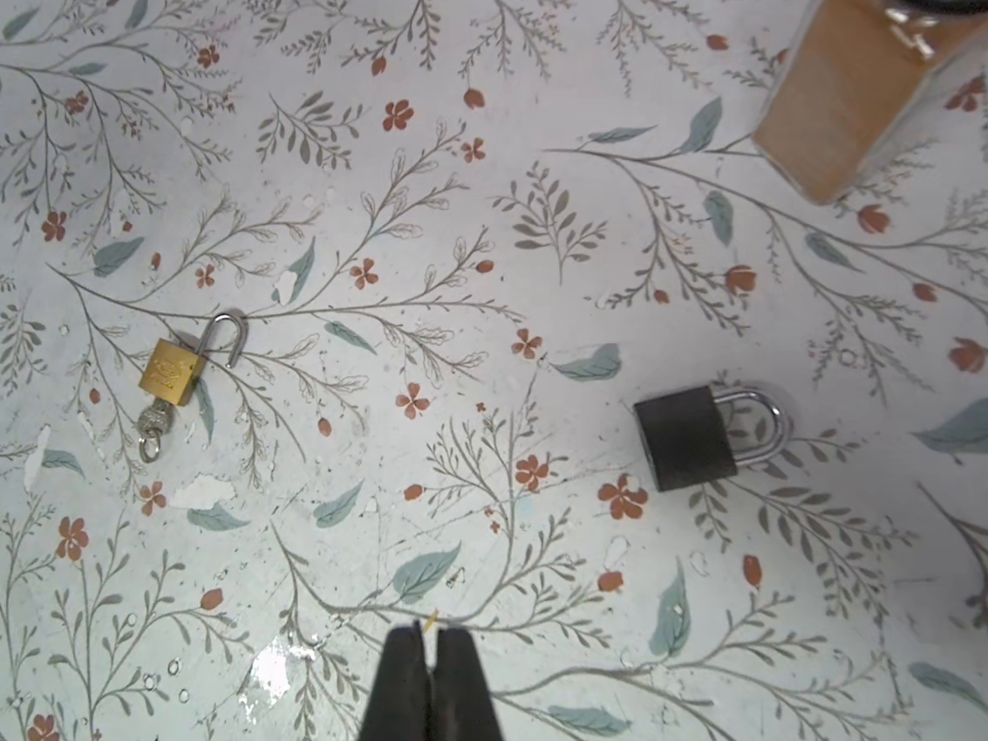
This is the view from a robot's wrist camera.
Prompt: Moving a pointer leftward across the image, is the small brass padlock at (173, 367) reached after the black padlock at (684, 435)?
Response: yes

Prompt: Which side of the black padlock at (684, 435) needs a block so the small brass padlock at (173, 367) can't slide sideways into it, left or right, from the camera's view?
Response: left

